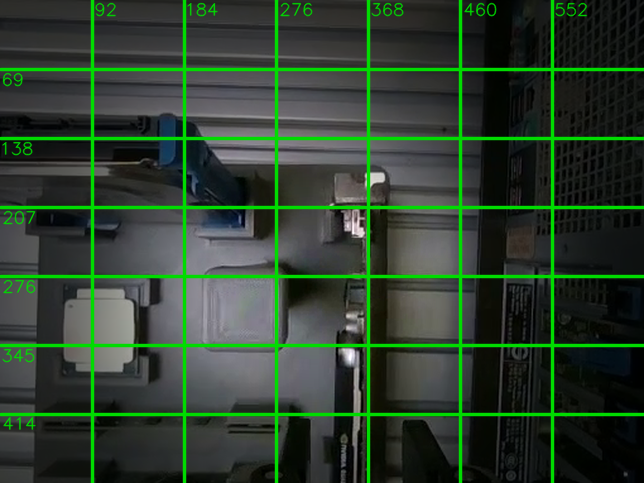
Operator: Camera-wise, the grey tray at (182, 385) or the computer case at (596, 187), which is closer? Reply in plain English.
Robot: Of the grey tray at (182, 385) and the computer case at (596, 187), the lower depth value goes to the computer case.
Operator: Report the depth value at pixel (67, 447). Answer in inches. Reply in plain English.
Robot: The distance between the lens and pixel (67, 447) is 12 in.
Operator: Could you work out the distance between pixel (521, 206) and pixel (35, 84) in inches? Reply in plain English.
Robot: Pixel (35, 84) lies at a distance from pixel (521, 206) of about 12 in.
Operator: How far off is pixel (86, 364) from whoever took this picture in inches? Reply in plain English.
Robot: Pixel (86, 364) is at a depth of 12 in.
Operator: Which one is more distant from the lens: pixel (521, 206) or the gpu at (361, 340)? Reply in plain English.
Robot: Comparing how far pixel (521, 206) and the gpu at (361, 340) are from the camera, the farther is pixel (521, 206).
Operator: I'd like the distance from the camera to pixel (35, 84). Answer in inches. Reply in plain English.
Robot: The distance between the lens and pixel (35, 84) is 13 in.
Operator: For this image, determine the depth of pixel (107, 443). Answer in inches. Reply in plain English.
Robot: The camera sees pixel (107, 443) at a depth of 12 in.
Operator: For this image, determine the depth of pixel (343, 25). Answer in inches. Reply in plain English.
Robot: The picture puts pixel (343, 25) at a depth of 13 in.
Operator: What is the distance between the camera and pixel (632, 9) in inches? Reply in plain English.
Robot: Pixel (632, 9) appears at a camera distance of 7 in.
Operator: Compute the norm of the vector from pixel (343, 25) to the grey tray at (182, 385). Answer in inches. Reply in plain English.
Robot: The 3D distance between pixel (343, 25) and the grey tray at (182, 385) comes to 10 in.
